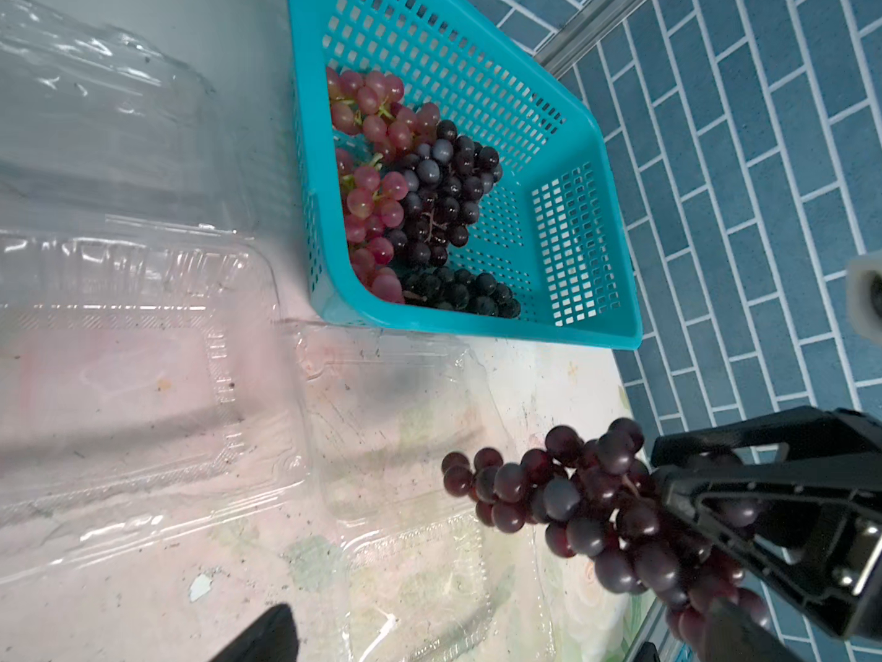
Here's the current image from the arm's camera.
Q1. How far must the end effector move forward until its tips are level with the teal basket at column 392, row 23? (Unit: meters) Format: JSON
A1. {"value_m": 0.338}

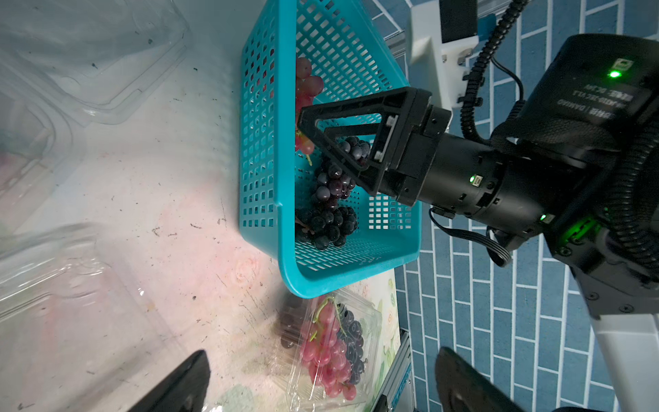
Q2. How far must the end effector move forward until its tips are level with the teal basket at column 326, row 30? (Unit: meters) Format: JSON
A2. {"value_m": 0.242}

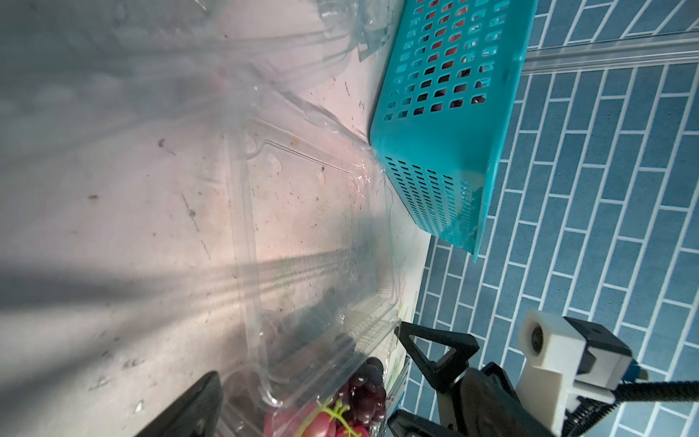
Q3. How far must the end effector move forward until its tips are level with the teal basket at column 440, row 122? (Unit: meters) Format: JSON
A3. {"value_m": 0.123}

